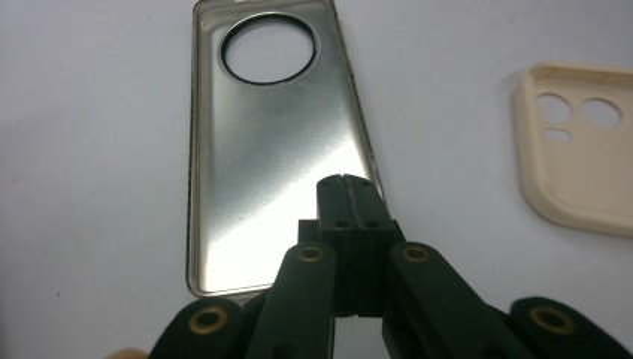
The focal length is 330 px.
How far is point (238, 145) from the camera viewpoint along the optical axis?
157mm

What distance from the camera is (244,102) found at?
17.0cm

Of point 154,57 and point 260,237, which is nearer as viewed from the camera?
point 260,237

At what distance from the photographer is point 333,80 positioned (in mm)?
174

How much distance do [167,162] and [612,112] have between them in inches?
8.52

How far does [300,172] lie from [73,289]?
0.10 meters

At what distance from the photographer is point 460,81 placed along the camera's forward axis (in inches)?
6.73

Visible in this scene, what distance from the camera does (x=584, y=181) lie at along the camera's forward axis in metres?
0.14

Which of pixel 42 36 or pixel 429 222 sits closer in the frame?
pixel 429 222

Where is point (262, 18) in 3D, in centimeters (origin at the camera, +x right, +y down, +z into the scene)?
(-3.3, -9.9, 19.9)

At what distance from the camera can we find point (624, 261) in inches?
4.95

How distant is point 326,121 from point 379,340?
0.10 meters

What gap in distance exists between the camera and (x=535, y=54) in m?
0.18

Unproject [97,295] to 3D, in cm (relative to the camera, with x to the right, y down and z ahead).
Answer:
(-8.6, 4.6, 12.7)

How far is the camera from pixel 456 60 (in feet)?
0.58

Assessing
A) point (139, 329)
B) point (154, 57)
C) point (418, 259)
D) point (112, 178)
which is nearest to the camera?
point (418, 259)

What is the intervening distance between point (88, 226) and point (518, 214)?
185 mm

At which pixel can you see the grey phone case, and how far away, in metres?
[272,160], 0.152 metres
